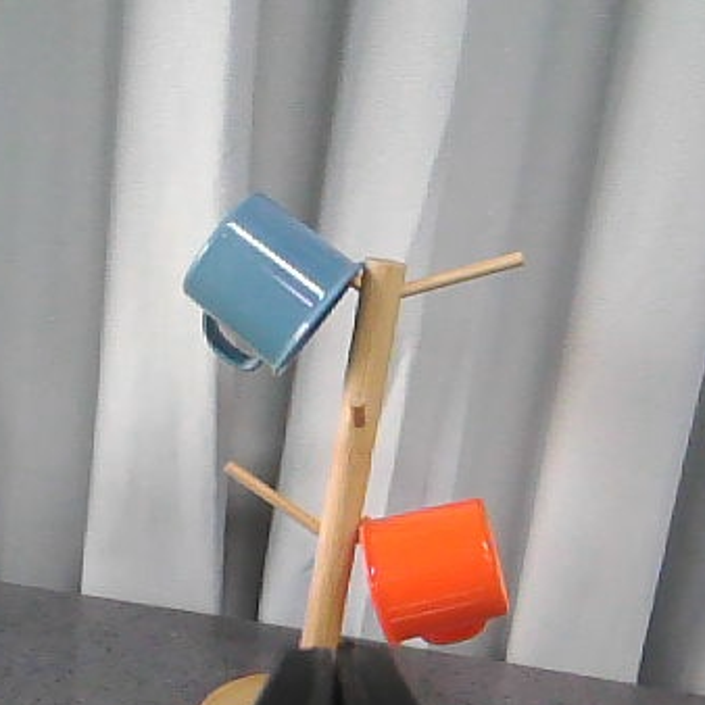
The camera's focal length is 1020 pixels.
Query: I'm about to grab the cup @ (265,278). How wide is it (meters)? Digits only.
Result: 0.068
